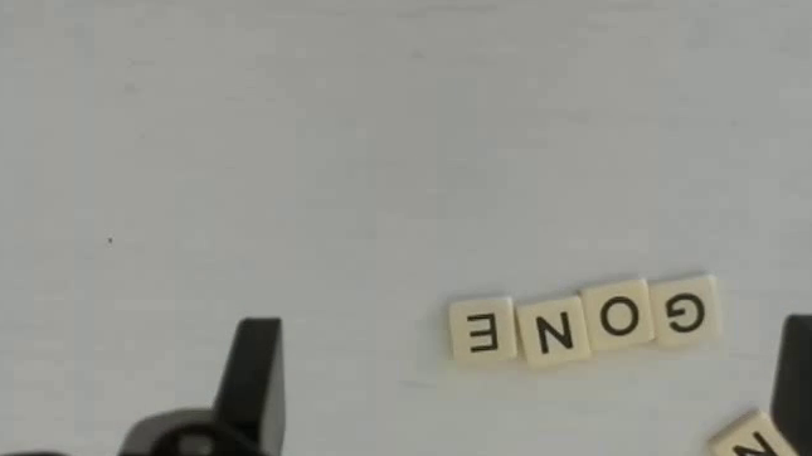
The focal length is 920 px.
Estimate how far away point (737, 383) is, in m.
0.27
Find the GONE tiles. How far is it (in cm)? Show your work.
Position in the image: (606, 318)
Edges: (450, 339), (719, 307)
Apparent size = sqrt((719 - 450)**2 + (339 - 307)**2) = 271 px
Real size ~ 7.7 cm
Distance = focal length * real size / apparent size = 920 * 7.7 / 271 = 26.1 cm
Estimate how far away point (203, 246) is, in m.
0.27
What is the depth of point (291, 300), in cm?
27.0
